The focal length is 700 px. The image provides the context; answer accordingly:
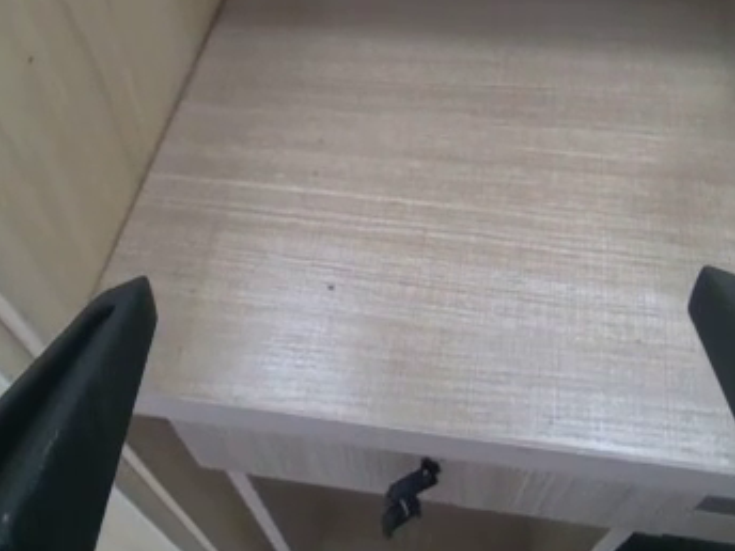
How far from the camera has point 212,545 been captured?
20.77 inches

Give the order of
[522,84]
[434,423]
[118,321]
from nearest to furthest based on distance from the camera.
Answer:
[118,321]
[434,423]
[522,84]

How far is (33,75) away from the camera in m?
0.259

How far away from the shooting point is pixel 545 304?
1.014 feet

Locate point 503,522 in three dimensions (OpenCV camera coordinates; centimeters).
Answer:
(15.2, 27.8, 77.0)

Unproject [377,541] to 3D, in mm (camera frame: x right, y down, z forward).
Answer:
(10, 301, 768)

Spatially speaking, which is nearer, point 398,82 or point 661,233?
point 661,233

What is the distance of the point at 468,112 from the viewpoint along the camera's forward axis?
1.245ft

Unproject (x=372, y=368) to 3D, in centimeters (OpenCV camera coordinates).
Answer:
(0.2, 4.0, 29.3)

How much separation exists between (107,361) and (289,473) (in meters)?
0.297

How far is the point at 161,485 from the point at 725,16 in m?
0.434

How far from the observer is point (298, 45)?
0.414 m

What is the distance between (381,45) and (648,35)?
15.3cm

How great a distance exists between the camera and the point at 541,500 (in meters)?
0.363

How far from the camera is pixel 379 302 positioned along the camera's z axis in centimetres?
31.2

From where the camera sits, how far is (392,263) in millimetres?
324

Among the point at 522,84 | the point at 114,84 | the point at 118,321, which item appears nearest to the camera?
the point at 118,321

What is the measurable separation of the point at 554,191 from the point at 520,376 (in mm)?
104

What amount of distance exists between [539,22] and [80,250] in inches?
11.42

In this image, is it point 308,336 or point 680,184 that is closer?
point 308,336

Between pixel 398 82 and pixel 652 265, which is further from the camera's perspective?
pixel 398 82

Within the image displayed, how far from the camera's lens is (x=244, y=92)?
0.391 meters

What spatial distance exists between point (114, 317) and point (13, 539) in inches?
1.77
